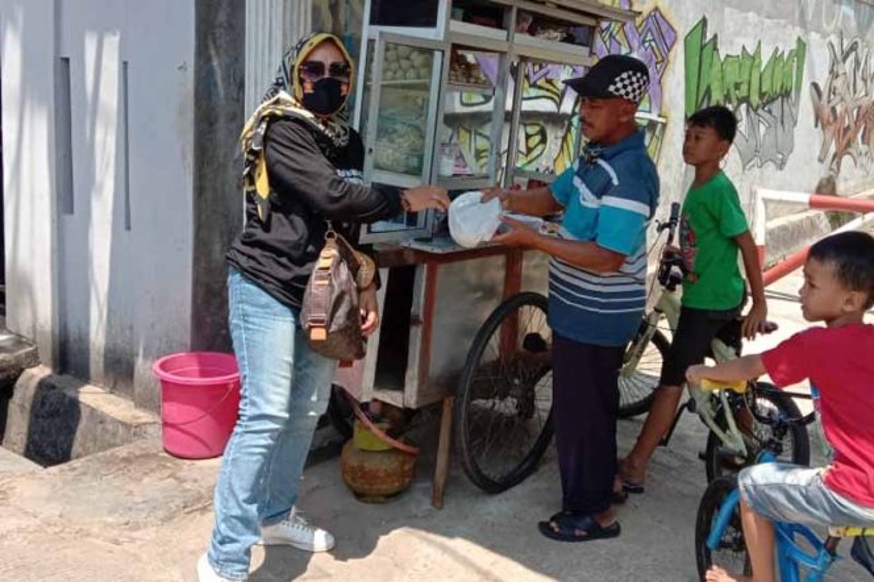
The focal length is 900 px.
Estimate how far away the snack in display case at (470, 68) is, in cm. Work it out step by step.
Edge pixels: (449, 80), (490, 80)
Physical span ≈ 16.7 cm
Apparent span = 490 − 449 = 41 px
Depth = focal length × physical span ÷ apparent span = 900 × 16.7 ÷ 41 = 366.6 cm
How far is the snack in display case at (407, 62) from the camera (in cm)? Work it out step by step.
Edge pixels: (383, 62), (433, 62)
Physical span ≈ 18.6 cm
Apparent span = 433 − 383 = 50 px
Depth = focal length × physical span ÷ apparent span = 900 × 18.6 ÷ 50 = 334.8 cm
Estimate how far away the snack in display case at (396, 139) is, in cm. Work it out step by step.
Edge pixels: (396, 112), (396, 172)
Physical span ≈ 23.6 cm
Apparent span = 172 − 112 = 60 px
Depth = focal length × physical span ÷ apparent span = 900 × 23.6 ÷ 60 = 354.0 cm
